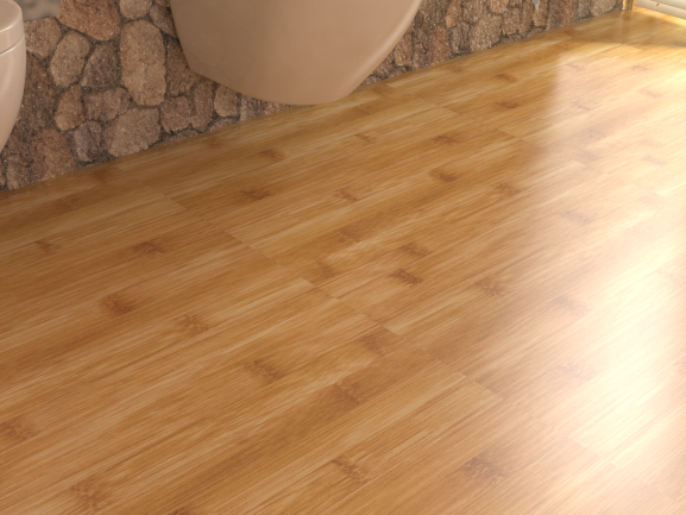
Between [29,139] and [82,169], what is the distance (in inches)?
5.8

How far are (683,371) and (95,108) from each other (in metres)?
1.29

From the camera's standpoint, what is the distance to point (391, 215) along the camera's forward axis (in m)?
2.16

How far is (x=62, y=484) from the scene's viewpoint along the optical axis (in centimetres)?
144

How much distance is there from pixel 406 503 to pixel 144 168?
1.16 m

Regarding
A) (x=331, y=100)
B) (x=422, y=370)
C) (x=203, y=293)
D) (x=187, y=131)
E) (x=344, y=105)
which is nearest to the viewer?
(x=422, y=370)

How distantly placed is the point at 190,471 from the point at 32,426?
10.1 inches

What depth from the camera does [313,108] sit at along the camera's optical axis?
8.70 feet

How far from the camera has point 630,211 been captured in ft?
7.27

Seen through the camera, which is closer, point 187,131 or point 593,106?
point 187,131

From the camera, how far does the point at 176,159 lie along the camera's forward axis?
7.73 ft

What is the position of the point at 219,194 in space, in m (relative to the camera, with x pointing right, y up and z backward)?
(-0.26, 0.13, -2.22)

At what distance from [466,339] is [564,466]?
337 mm

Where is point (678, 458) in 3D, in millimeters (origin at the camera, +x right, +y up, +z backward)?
(489, -293, -1519)

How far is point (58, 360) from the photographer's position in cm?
168

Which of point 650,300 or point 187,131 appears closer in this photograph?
point 650,300

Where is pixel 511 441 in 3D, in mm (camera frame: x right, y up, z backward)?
(249, -271, -1541)

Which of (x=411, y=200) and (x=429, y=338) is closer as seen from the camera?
(x=429, y=338)

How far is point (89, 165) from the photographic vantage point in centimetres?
227

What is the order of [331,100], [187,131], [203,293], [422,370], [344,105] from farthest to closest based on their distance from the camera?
[344,105] → [187,131] → [331,100] → [203,293] → [422,370]

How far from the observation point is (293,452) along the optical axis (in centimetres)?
151

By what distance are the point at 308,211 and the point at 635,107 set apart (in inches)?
41.6

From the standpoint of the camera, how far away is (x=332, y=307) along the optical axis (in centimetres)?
185
